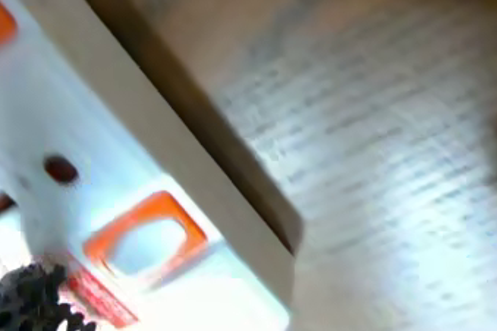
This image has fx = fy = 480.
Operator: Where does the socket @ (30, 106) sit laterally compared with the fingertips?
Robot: Best guess: 4.3 cm left.
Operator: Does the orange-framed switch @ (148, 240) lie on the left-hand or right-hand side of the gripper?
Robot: That's left.
